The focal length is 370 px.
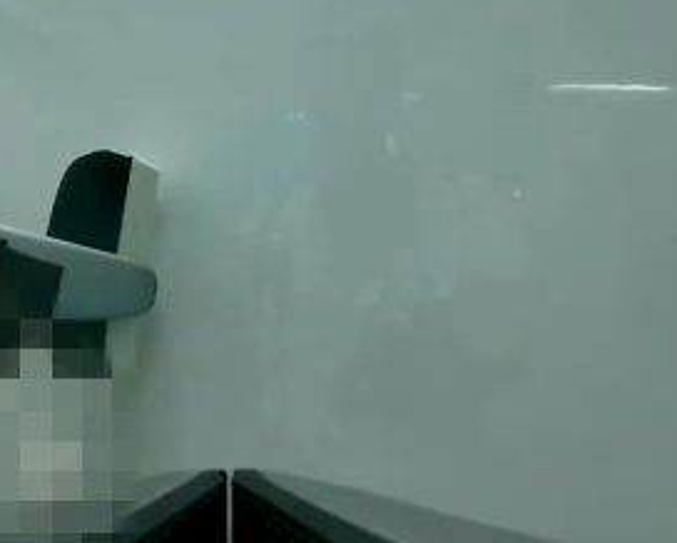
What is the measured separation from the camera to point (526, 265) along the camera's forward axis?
14.5 cm

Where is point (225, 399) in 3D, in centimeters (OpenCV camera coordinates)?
(-5.1, 6.0, 16.4)

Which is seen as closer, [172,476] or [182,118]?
[172,476]

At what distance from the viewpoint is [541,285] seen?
0.143 meters

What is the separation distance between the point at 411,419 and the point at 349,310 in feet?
0.164

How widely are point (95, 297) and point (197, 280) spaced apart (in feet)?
0.176

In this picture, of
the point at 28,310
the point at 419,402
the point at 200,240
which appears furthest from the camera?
the point at 200,240

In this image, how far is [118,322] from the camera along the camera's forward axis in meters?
0.157

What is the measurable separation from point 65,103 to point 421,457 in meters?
0.319

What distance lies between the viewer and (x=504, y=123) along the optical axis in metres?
0.153

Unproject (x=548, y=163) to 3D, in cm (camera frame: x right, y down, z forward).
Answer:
(8.5, -4.2, 14.8)

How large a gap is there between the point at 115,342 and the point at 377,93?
0.560ft

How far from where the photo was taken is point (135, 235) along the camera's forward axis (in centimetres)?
16.3

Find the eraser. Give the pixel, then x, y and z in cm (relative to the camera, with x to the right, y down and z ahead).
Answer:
(95,200), at (-12.1, -3.8, 16.2)

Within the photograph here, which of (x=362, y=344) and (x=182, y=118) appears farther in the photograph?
(x=182, y=118)

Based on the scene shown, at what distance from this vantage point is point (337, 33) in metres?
0.174

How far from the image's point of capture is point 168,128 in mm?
191

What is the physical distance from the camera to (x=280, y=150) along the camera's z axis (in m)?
0.173
